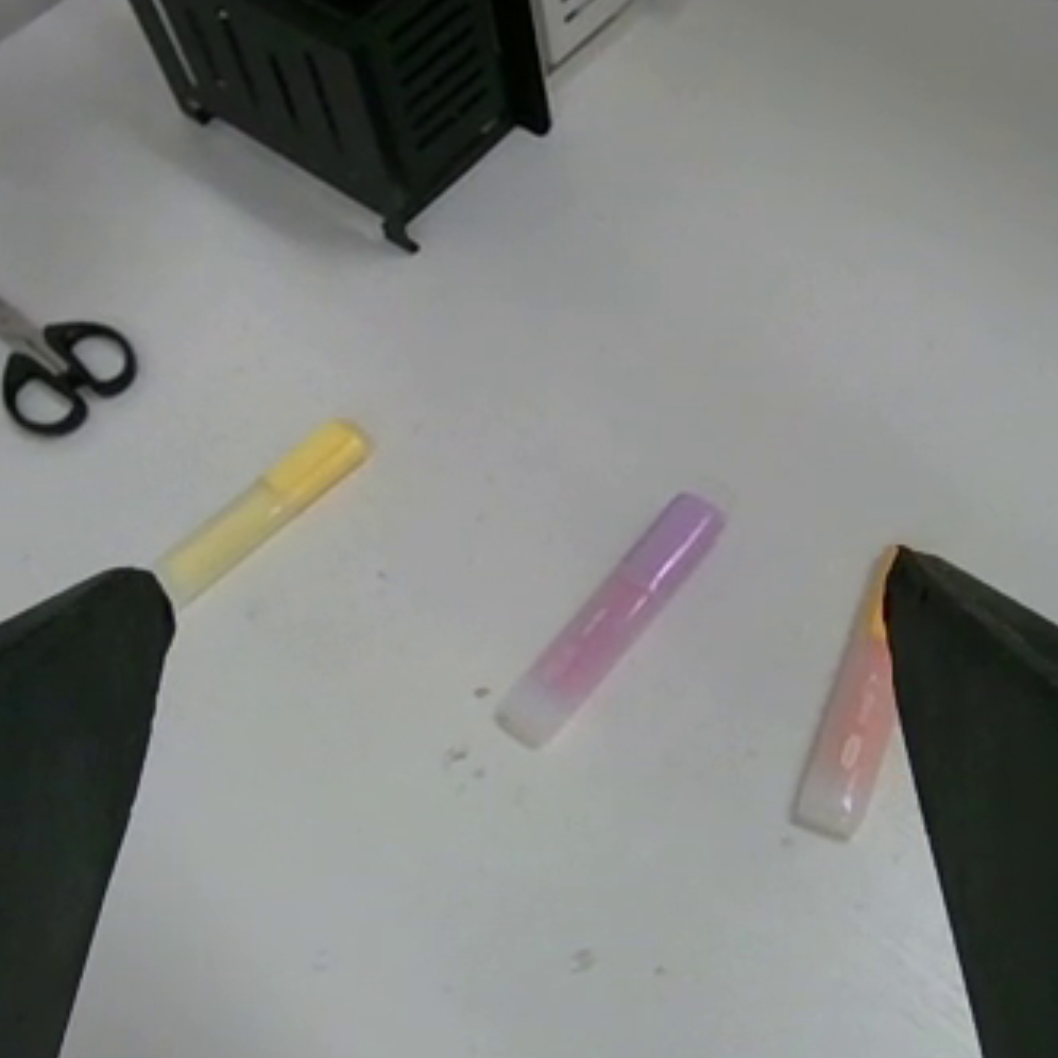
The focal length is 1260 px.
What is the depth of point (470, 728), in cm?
49.1
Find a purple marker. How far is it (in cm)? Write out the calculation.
Position in the image: (543, 702)
Endpoints: (516, 734), (709, 505)
Apparent span = √((709 - 516)² + (734 - 505)²) = 299 px
Actual span ≈ 12.2 cm
Depth = focal length × actual span / apparent span = 1260 × 12.2 / 299 = 51.4 cm
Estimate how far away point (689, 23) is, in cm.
70.3
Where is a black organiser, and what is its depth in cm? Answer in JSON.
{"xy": [323, 36], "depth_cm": 53.5}
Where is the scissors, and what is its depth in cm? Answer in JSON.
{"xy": [46, 371], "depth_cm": 61.1}
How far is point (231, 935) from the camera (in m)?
0.46
